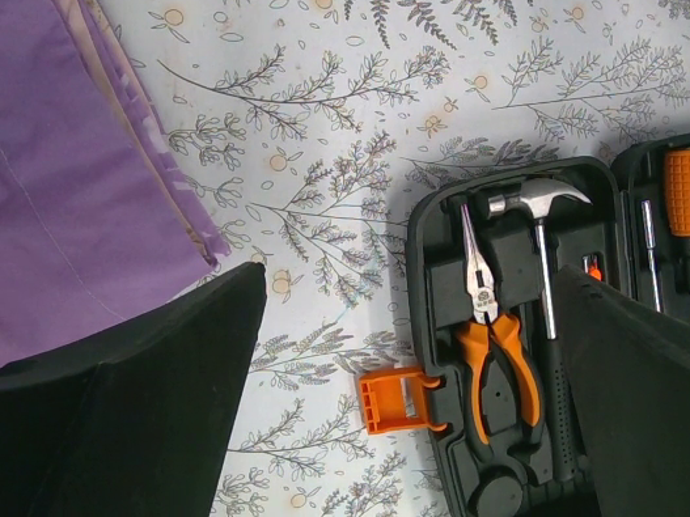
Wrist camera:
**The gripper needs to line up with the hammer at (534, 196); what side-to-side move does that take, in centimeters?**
right: 7 cm

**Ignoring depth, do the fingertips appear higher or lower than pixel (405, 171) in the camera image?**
lower

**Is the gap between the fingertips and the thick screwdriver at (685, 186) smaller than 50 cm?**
yes

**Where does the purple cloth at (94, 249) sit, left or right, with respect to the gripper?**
left

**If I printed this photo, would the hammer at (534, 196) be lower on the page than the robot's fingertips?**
no

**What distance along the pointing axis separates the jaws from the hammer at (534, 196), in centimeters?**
12 cm

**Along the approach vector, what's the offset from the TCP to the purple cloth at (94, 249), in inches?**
2 in

